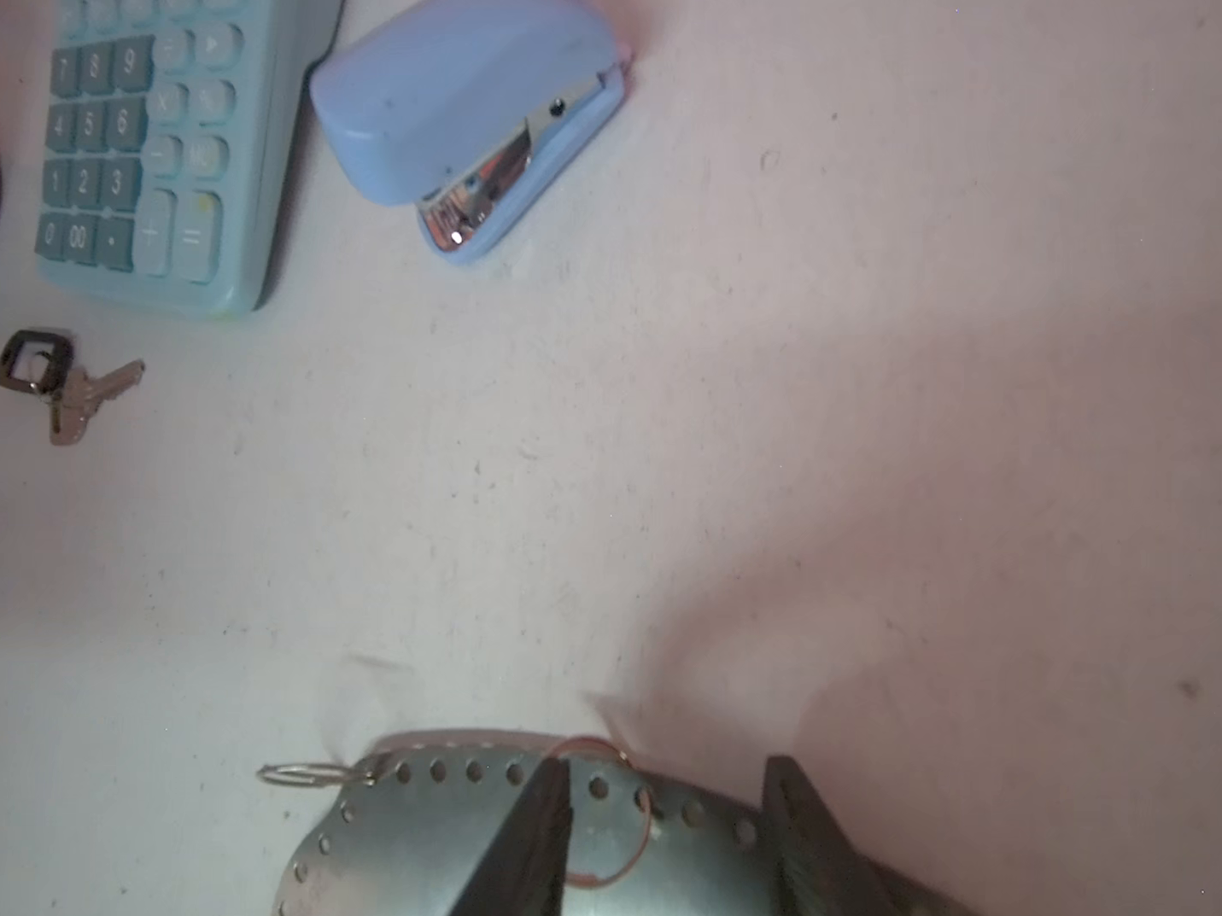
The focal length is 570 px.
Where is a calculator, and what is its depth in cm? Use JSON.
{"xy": [192, 35], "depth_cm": 16.2}
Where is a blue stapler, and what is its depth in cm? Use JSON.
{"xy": [471, 96], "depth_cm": 11.4}
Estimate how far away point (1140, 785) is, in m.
0.083
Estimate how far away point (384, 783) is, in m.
0.133
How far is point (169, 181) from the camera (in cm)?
16.6
